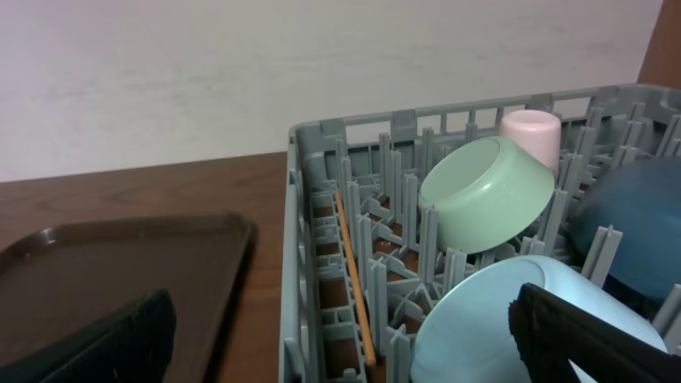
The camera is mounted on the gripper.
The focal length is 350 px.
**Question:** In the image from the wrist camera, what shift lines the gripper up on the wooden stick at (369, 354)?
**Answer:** The horizontal and vertical correction to target the wooden stick at (369, 354) is 0.023 metres right and 0.143 metres down.

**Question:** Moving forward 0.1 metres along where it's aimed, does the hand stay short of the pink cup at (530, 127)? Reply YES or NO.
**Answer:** YES

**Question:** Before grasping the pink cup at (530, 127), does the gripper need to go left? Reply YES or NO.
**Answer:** NO

